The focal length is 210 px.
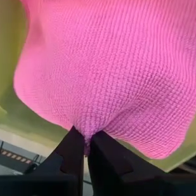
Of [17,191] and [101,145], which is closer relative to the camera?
[17,191]

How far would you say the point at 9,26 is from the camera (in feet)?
0.557

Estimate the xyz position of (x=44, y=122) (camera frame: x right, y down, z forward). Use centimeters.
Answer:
(-6.3, 2.8, 23.4)

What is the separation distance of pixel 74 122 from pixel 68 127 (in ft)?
0.040

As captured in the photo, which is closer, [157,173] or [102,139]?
[157,173]

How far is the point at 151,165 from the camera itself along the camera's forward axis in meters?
0.066

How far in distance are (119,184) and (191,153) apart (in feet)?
0.455

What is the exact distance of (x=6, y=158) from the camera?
2.461 m

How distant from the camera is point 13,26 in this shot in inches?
6.89

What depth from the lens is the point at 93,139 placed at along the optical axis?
0.088 meters

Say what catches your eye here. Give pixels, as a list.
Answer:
- bright pink towel [132,65]

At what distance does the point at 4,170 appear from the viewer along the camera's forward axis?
2766mm

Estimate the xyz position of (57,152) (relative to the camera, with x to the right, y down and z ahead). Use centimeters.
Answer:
(-1.4, 1.9, 7.1)

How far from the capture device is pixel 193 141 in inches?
7.03

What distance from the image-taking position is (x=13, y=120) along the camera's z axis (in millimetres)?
220

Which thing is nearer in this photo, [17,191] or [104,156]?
[17,191]

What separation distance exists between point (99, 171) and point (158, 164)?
145 mm

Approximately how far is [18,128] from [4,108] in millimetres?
28
